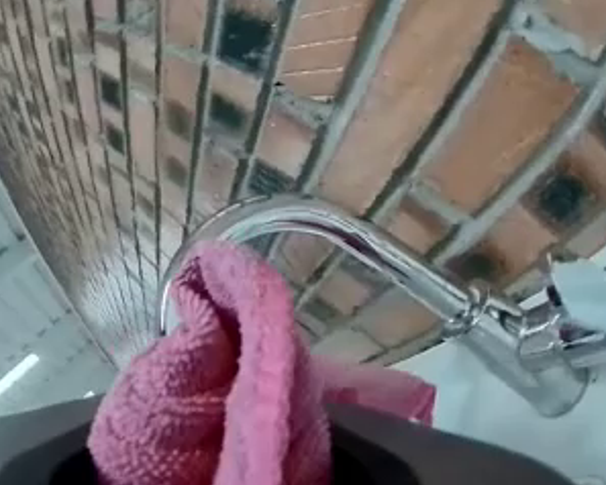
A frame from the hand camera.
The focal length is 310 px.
Prompt: So how far away from us is the spot at pixel (x=470, y=428) in this picture?
A) 34.9cm B) 24.5cm
Response: B) 24.5cm

Prompt: In three-dimensional space, how far apart are the spot at pixel (x=162, y=229) and the spot at pixel (x=419, y=272)?
A) 17.5cm B) 26.5cm C) 40.1cm
Response: C) 40.1cm

Prompt: What depth does the camera see the spot at pixel (x=162, y=229) at?
A) 24.0cm B) 45.4cm
Response: B) 45.4cm

Prompt: Does the spot at pixel (x=19, y=386) lie farther from the camera than the spot at pixel (x=280, y=151)?
A) Yes B) No
Response: A) Yes

